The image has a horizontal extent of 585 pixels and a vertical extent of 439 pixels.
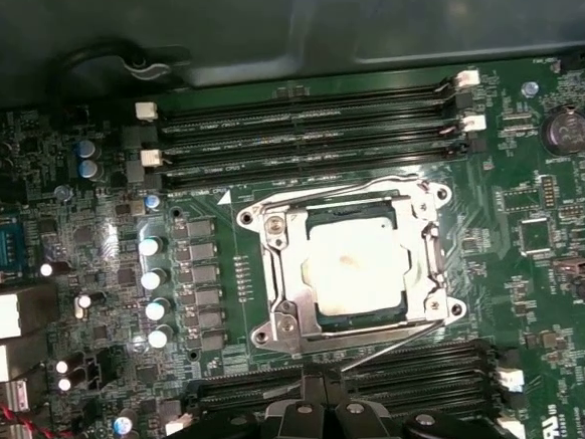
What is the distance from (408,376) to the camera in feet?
0.609

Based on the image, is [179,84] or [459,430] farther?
[179,84]

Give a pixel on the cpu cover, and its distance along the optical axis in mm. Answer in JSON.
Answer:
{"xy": [294, 272], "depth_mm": 181}

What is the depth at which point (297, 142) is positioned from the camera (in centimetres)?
18.6

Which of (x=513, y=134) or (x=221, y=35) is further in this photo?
(x=513, y=134)

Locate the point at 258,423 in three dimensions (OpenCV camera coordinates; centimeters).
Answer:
(-0.9, 5.4, 10.6)

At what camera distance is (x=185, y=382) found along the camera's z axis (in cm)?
18.3

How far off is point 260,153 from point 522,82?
0.135m

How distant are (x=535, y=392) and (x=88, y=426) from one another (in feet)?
0.683

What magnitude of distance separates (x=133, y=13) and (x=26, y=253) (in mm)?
120

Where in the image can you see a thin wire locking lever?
(386, 347)

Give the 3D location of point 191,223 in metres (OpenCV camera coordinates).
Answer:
(-0.045, 0.002, 0.178)

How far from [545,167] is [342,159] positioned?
0.103 meters

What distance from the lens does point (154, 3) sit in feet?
0.410

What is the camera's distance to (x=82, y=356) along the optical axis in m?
0.178

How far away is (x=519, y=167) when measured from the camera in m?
0.194

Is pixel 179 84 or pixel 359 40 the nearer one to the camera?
pixel 359 40

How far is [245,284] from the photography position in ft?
0.608

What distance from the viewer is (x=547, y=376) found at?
193 mm
